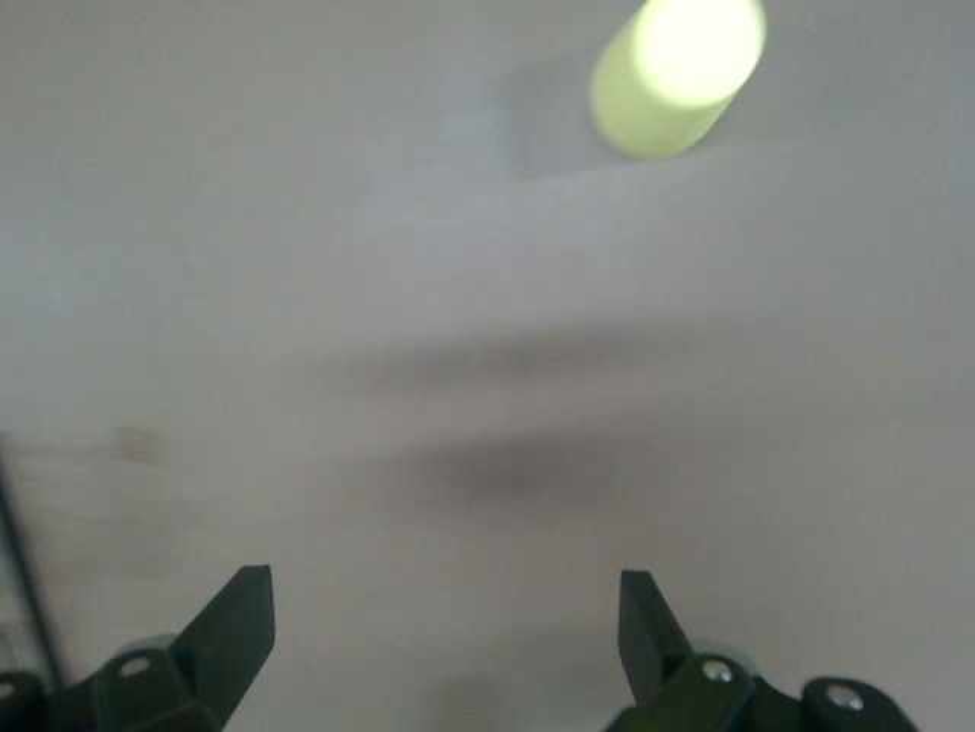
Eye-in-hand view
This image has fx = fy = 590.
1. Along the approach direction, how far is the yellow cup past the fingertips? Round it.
12 centimetres from the fingertips.
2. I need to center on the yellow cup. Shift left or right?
Pretty sure it's right.
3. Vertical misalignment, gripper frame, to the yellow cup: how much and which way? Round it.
18 centimetres up.
